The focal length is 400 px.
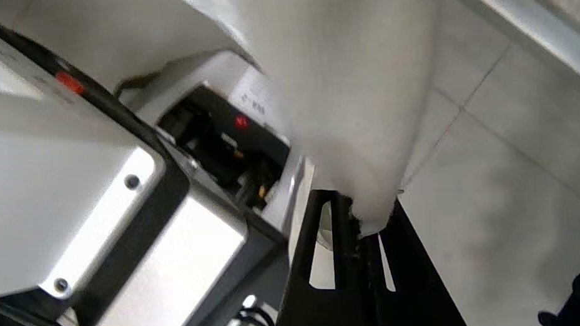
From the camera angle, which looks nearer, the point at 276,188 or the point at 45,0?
the point at 276,188

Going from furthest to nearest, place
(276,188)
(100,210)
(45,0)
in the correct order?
(45,0) → (276,188) → (100,210)

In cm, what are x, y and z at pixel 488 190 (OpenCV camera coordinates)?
(54.6, 7.4, 107.7)

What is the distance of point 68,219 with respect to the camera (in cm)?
34.0

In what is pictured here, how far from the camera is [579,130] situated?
1.021m

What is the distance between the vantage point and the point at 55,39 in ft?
4.065

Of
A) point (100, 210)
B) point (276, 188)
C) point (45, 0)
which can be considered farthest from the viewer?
point (45, 0)

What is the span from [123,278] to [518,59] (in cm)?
107.1

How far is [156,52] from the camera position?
3.951 feet

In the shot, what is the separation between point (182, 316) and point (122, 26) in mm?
1068

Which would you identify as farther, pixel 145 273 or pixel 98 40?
pixel 98 40

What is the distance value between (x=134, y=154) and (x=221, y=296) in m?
0.150

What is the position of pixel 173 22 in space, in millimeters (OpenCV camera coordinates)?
(-328, -397, 1189)

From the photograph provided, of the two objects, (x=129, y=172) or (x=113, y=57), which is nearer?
(x=129, y=172)

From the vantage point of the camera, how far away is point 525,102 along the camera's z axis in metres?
1.044

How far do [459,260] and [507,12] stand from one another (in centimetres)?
67.4

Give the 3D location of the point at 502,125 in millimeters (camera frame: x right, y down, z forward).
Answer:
(573, -102, 1057)

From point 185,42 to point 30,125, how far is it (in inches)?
37.88

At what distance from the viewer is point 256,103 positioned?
0.930 metres

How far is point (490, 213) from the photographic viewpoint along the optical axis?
108.0cm

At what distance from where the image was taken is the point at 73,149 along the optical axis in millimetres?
298

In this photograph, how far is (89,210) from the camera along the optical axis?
35.9cm

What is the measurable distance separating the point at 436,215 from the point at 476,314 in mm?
310
